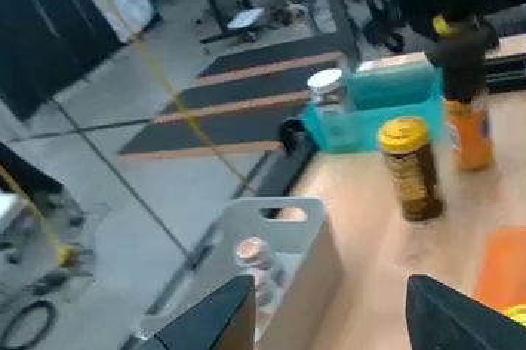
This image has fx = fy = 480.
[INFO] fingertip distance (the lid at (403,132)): 39 centimeters
